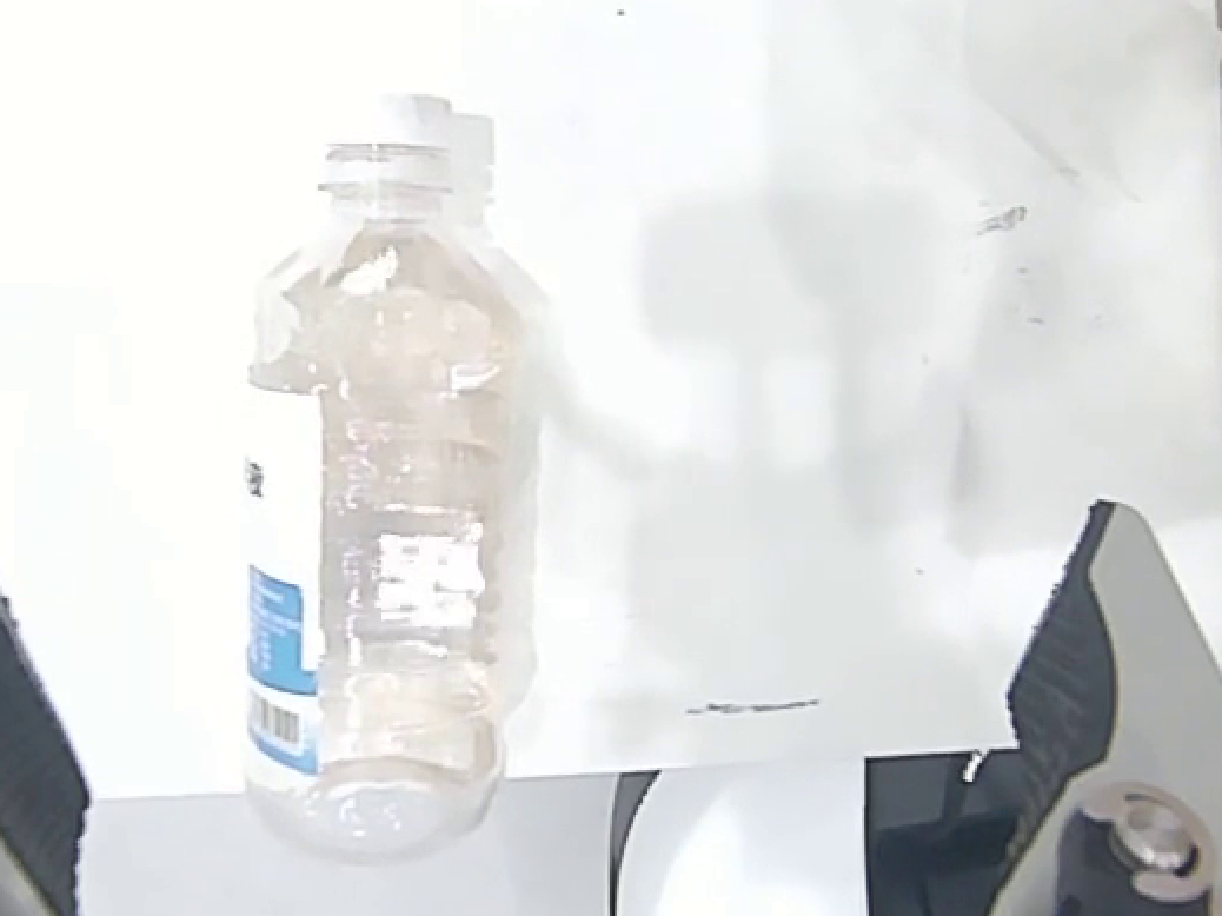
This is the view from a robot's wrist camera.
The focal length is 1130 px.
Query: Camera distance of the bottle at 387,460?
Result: ~26.7 centimetres
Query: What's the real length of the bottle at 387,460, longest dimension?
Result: ~18.8 centimetres
